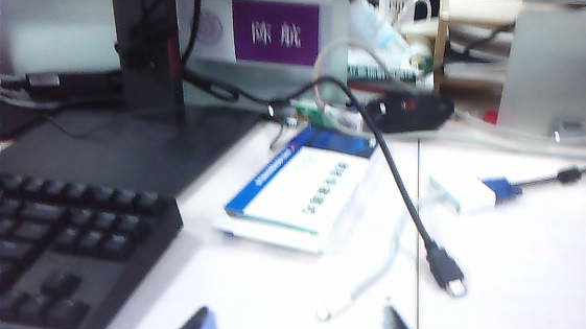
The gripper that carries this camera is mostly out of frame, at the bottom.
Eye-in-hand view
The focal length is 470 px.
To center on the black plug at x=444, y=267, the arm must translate right.
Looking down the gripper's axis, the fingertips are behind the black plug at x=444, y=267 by 208 millimetres.
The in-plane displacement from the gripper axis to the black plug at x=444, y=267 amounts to 86 millimetres right and 191 millimetres down.
